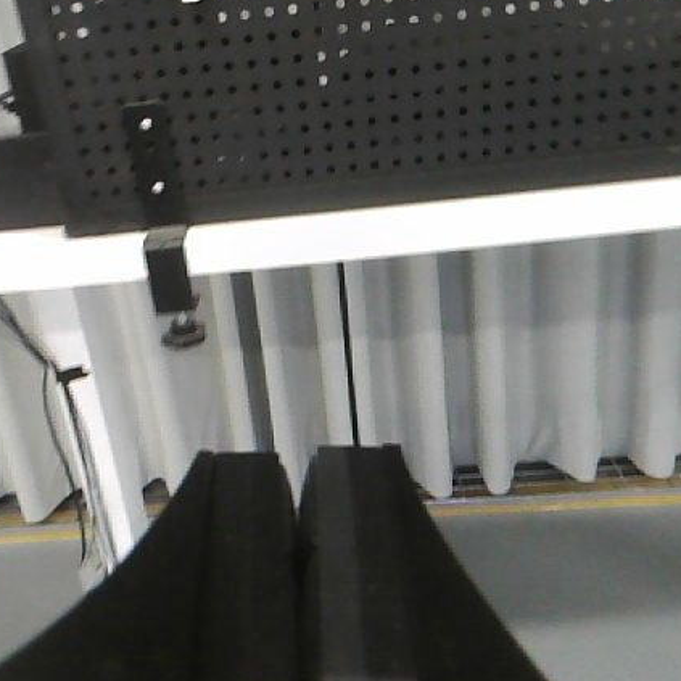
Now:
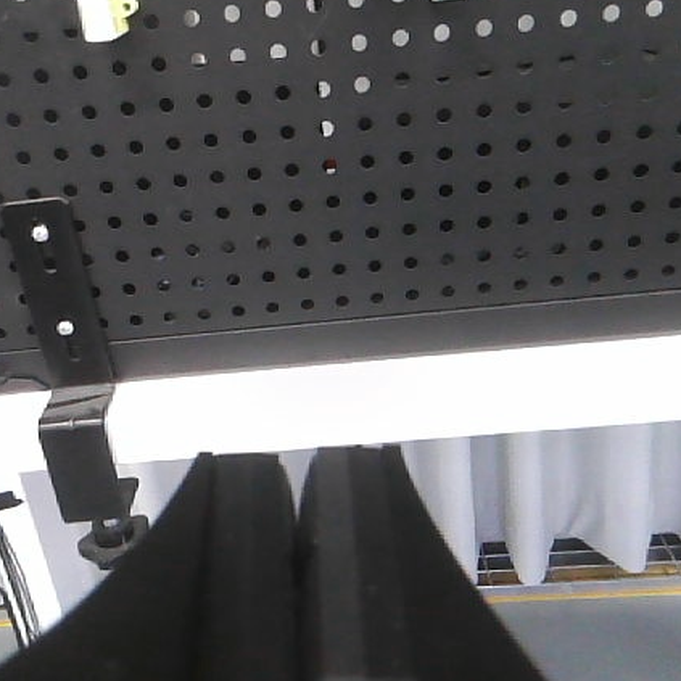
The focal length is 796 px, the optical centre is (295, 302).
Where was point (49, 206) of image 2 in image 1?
[151, 107]
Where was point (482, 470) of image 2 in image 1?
[455, 397]
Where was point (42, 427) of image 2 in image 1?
[145, 246]
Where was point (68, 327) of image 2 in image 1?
[160, 187]
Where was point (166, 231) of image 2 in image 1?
[222, 123]
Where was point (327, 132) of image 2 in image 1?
[321, 59]
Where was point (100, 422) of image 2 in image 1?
[181, 246]
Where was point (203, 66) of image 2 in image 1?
[248, 18]
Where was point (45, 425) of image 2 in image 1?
[147, 245]
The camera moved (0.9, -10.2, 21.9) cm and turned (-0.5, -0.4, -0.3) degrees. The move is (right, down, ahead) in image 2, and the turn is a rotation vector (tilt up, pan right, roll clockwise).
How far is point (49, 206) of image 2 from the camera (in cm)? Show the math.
Match in image 1: (151, 107)
Lens distortion: small
Without the rotation = (151, 107) rotated by (0.5, 0.4, 0.3) degrees = (157, 99)
Parallax in x = 157 − 49 = 108 px
Pixels from centre = 157 − 295 = -138 px
Depth = (focal length × move right − pixels from centre × move ahead) ÷ parallax = (796 × 0.9 − (-138) × 21.9) ÷ 108 = (716.4 − (-3022.2)) ÷ 108 = 3738.6 ÷ 108 = 34.6 cm
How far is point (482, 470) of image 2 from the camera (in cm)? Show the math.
Match in image 1: (455, 397)
Lens distortion: small
Without the rotation = (455, 397) rotated by (0.5, 0.4, 0.3) degrees = (460, 391)
Parallax in y = 391 − 470 = -79 px
Pixels from centre = 391 − 302 = 89 px
Depth = (focal length × move down − pixels from centre × move ahead) ÷ parallax = (796 × (-10.2) − 89 × 21.9) ÷ (-79) = (-8119.2 − 1949.1) ÷ (-79) = -10068.3 ÷ (-79) = 127.4 cm
